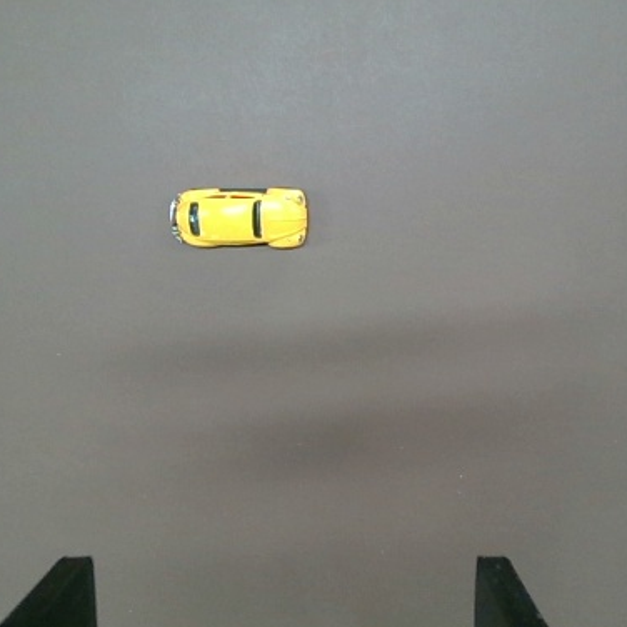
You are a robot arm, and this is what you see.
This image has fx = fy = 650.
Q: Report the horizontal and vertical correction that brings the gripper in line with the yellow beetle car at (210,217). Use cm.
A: 8.2 cm to the left and 11.6 cm up to line up with the yellow beetle car at (210,217).
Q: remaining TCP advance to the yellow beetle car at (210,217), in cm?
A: That'd be 35.2 cm.
